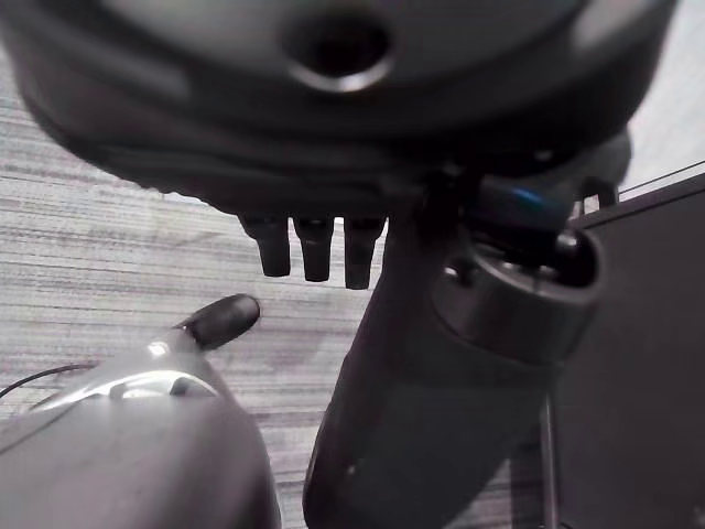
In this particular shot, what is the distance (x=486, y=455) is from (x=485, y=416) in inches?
0.41

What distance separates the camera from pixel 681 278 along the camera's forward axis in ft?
1.094

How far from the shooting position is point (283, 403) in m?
0.590

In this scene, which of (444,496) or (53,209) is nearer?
(444,496)

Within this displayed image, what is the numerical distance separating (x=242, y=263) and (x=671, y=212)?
58.8 centimetres

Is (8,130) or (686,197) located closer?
(686,197)

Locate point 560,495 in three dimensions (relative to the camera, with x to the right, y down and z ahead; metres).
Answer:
(0.281, 0.297, 0.451)

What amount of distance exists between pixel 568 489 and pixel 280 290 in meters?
0.519

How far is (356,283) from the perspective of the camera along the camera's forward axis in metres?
0.167

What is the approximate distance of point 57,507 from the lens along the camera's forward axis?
8.3 cm

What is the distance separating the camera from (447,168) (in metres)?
0.055

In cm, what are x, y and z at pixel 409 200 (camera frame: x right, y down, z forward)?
(1.0, -1.4, 6.1)

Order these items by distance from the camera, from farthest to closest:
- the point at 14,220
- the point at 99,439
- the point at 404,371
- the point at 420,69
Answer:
the point at 14,220 → the point at 99,439 → the point at 404,371 → the point at 420,69

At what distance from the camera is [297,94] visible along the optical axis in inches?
1.84

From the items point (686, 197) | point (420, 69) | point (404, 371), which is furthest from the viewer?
point (686, 197)

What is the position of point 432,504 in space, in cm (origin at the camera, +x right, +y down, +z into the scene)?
(1.8, 5.2, 7.6)

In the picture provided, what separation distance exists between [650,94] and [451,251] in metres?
1.085

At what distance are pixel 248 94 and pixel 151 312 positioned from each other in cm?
60.0

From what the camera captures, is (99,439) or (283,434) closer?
(99,439)

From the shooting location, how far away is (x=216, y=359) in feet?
1.851

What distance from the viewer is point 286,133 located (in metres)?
0.051

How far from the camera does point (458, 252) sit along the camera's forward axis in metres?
0.055

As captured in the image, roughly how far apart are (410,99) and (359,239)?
0.295 ft
